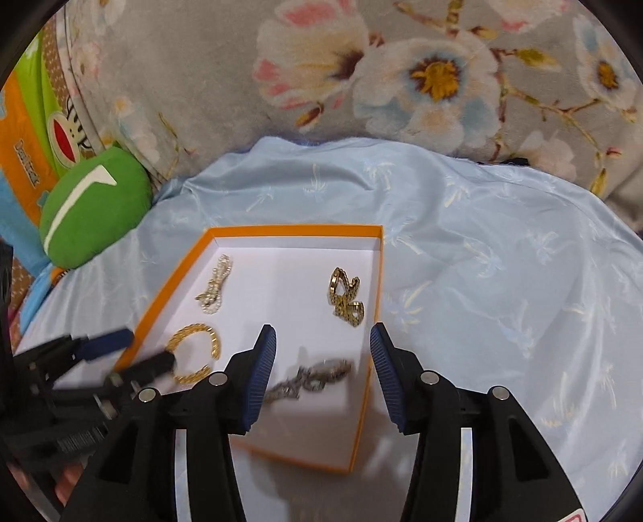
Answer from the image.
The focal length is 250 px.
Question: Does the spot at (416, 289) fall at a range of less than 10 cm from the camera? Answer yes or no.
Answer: No.

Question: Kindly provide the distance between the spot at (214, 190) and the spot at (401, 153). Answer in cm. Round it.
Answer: They're about 31 cm apart.

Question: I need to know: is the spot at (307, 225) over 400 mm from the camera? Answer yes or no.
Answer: No.

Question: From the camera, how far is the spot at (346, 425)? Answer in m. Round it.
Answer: It's about 0.14 m away.

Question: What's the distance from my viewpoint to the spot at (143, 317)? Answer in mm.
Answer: The depth is 190 mm.

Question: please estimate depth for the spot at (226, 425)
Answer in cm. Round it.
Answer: The camera is 6 cm from the spot at (226, 425).

